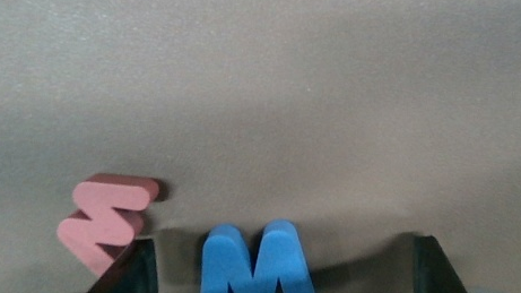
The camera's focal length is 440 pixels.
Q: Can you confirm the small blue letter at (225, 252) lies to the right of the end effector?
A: No
